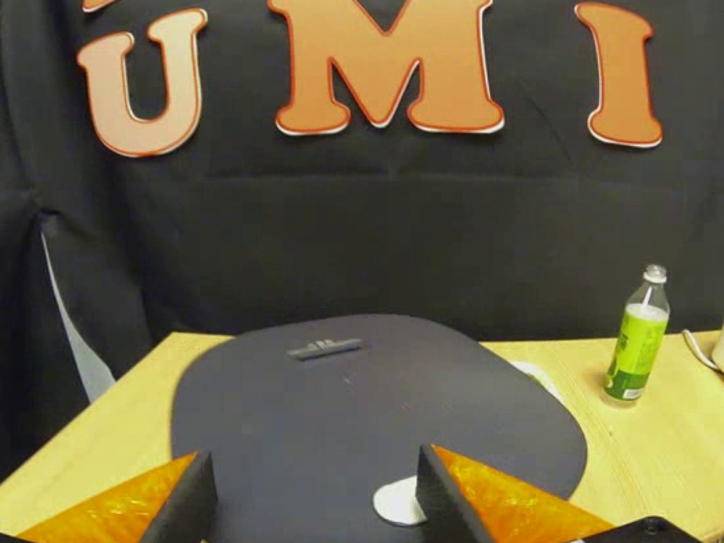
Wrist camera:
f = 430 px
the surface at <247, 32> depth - 58.6 cm
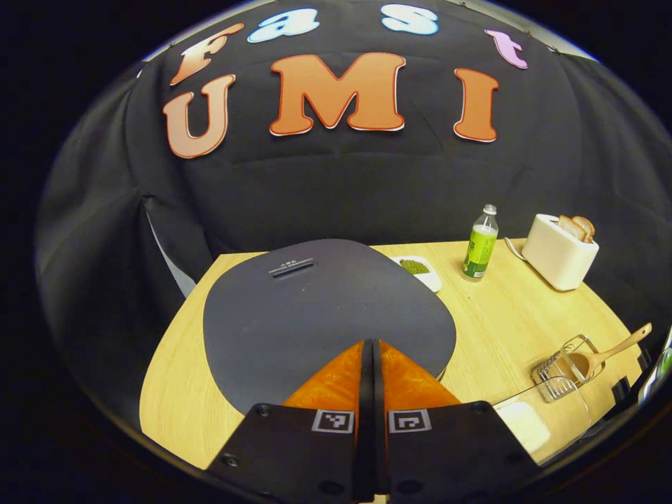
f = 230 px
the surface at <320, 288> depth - 21.8 cm
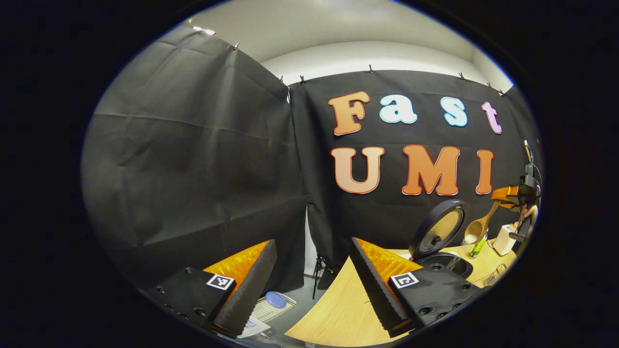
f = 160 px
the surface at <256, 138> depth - 70.2 cm
